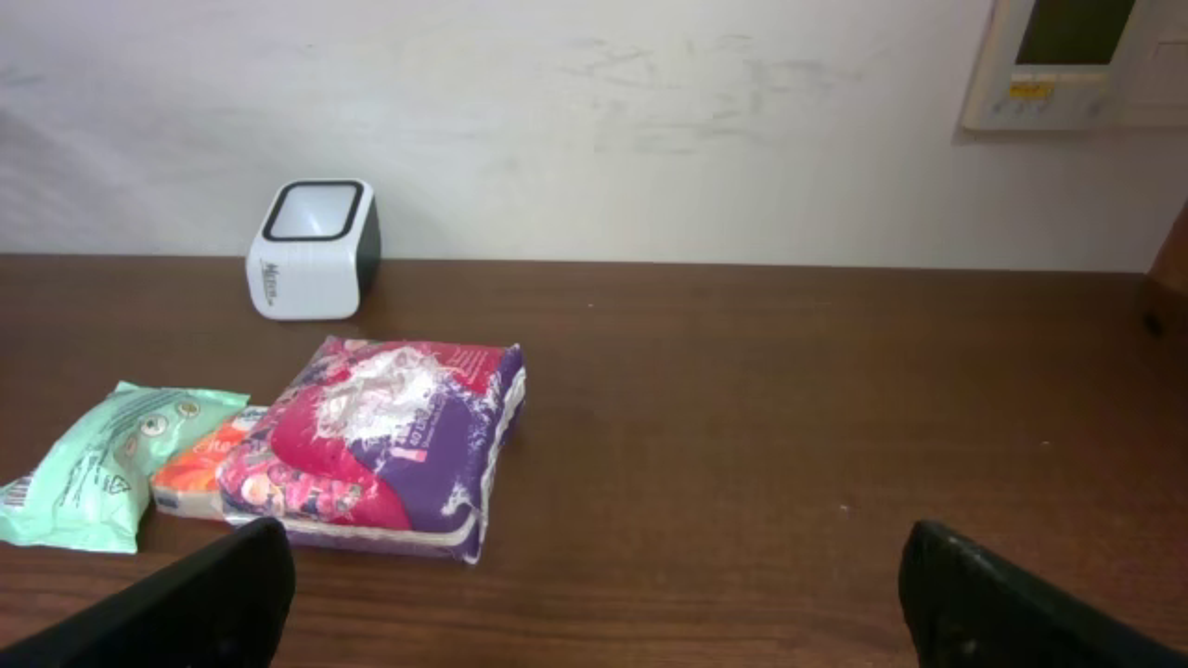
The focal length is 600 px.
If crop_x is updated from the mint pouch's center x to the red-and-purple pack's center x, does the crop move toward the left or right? right
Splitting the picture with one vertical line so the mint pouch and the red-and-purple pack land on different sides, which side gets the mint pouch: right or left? left
